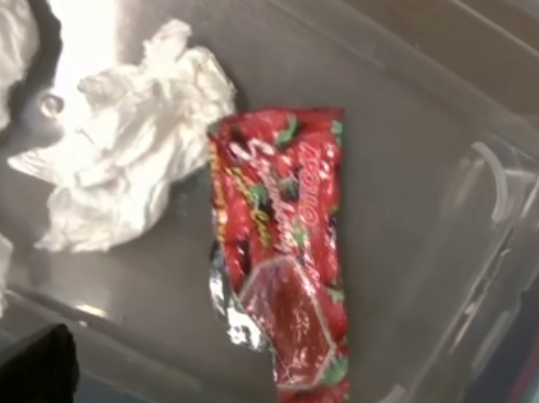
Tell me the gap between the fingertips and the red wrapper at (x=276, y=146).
The gap is 11.5 centimeters.
